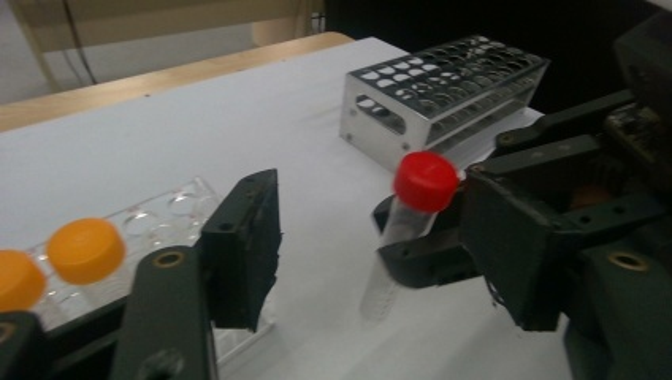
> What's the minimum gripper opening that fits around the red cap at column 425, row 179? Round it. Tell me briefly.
Something like 2 centimeters.
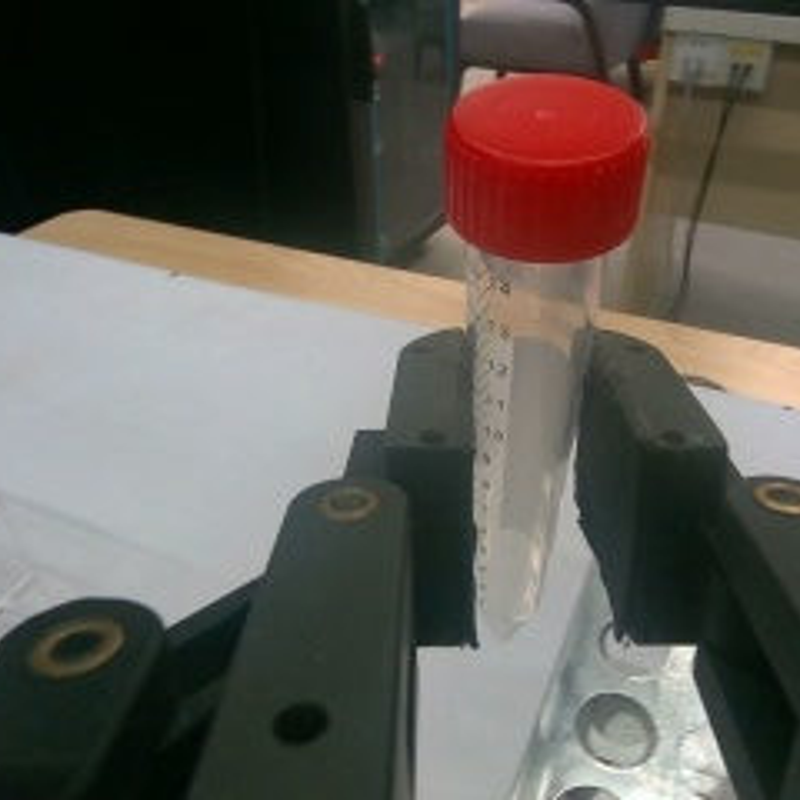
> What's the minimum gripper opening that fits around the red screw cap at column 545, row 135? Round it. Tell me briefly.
Something like 2 centimeters.
